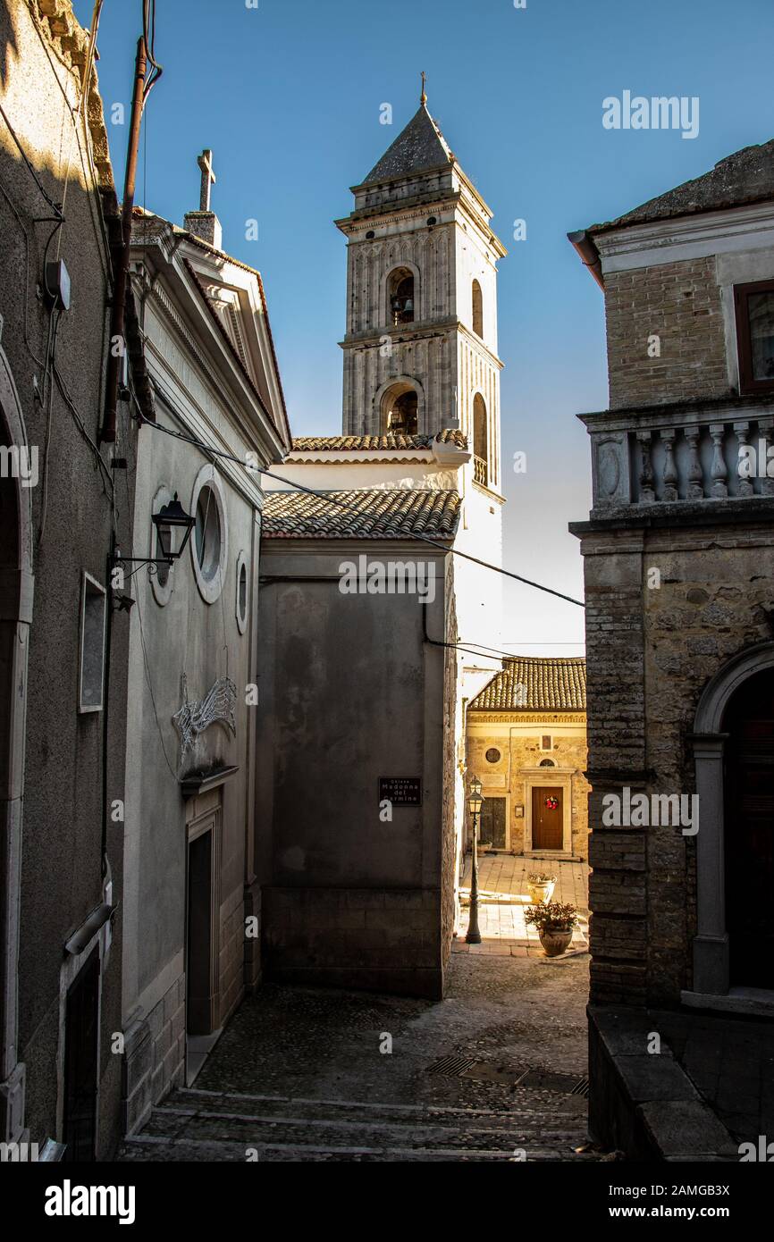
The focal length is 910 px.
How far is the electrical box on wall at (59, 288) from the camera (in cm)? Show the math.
Edge pixels: (61, 259), (61, 311)
Actual span ≈ 25.9 cm
Span in the image = 311 − 259 = 52 px
Distance from the camera = focal length × actual span ÷ span in the image = 910 × 25.9 ÷ 52 = 453.2 cm
